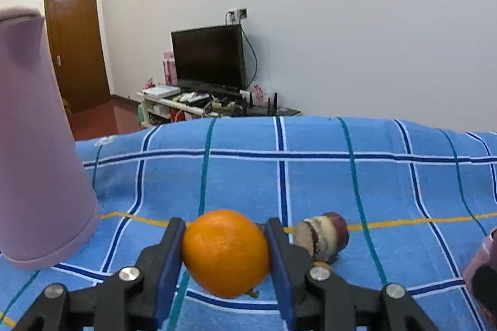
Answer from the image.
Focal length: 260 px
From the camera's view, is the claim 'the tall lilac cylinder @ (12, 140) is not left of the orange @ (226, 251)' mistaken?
Yes
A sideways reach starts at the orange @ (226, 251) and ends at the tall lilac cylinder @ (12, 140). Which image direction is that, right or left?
Left
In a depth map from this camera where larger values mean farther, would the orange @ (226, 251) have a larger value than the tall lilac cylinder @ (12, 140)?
No
